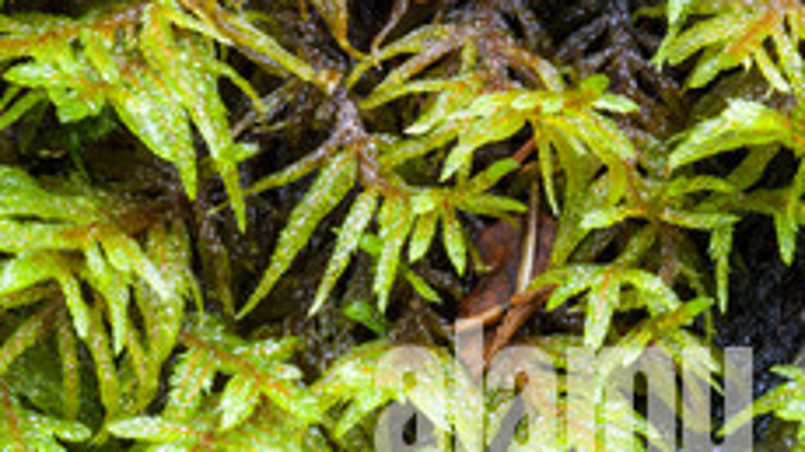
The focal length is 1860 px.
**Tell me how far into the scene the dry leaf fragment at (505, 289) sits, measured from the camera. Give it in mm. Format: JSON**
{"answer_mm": 190}

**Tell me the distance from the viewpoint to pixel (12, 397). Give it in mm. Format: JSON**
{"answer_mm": 184}

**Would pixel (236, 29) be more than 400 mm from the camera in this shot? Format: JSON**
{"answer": false}

